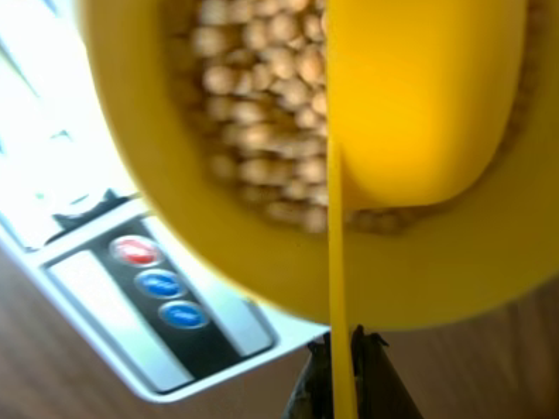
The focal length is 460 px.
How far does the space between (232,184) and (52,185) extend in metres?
0.059

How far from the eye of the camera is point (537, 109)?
0.424 ft

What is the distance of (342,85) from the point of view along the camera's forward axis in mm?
94

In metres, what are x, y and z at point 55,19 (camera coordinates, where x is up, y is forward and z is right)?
(0.053, 0.134, -0.061)

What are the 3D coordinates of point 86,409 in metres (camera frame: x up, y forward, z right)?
(-0.085, 0.203, -0.081)

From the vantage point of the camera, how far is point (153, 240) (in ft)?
0.522

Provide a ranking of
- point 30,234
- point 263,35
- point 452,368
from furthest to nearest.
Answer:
point 452,368 > point 30,234 > point 263,35

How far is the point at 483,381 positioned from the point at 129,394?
0.164 metres

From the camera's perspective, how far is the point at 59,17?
0.134 meters

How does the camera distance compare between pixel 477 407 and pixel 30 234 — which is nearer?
pixel 30 234

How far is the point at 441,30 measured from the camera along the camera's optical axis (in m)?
0.090

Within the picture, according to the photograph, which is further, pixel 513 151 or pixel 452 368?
pixel 452 368

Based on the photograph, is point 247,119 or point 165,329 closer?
point 247,119

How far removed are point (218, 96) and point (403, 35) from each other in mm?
63

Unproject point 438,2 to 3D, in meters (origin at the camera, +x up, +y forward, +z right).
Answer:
(0.042, 0.089, 0.032)

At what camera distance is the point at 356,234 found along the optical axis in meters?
0.138

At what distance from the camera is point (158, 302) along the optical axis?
168 millimetres

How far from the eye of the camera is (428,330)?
0.663 feet

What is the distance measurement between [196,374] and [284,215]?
0.081 m

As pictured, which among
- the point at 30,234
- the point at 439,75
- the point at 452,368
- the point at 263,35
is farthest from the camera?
the point at 452,368

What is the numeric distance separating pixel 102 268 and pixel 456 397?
0.172 meters

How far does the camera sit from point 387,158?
99 millimetres

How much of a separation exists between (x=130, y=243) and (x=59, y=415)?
0.097 m
